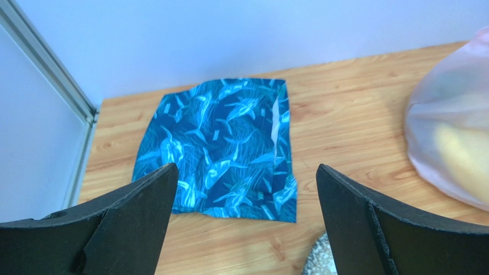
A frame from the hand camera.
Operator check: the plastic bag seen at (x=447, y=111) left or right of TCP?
right
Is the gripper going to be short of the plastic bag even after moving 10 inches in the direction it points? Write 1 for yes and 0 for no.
0
